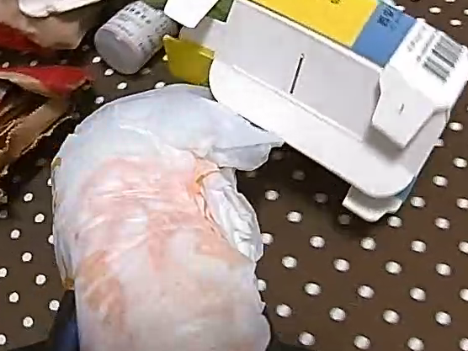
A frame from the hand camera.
> how wide would u say the small white bottle is
Tell me briefly.
Side to side, the width of the small white bottle is about 33 mm.
> Find the depth of the small white bottle. Tell me briefly.
In camera coordinates, the small white bottle has a depth of 208 mm.
